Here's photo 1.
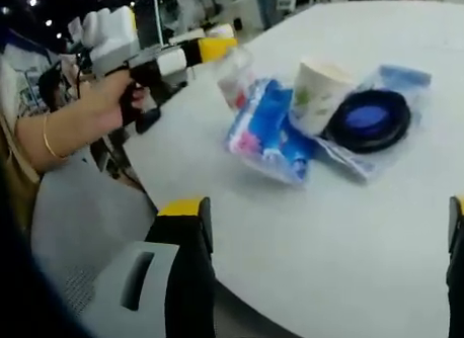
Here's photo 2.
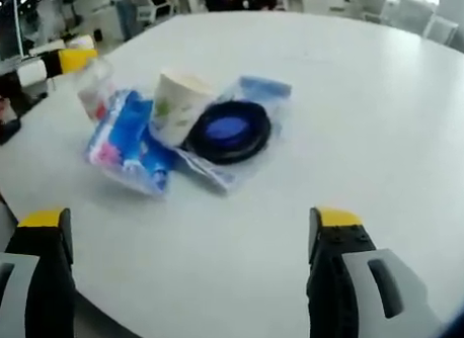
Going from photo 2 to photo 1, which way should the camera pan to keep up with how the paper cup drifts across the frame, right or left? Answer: right
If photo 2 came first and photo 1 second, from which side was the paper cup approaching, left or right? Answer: left
